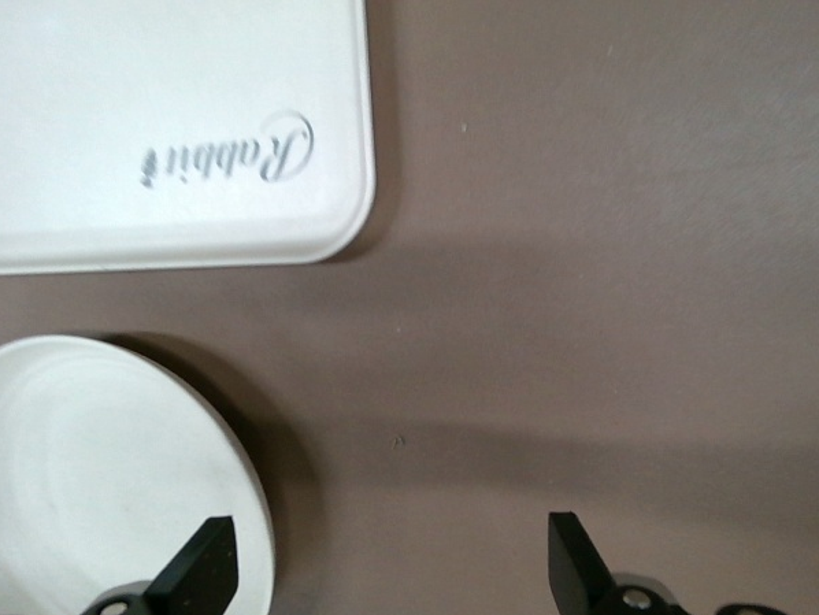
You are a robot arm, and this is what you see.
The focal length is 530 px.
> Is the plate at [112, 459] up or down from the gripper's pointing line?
Down.
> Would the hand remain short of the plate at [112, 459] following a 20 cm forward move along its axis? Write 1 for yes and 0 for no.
0
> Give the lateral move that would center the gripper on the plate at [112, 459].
Left by 154 mm.
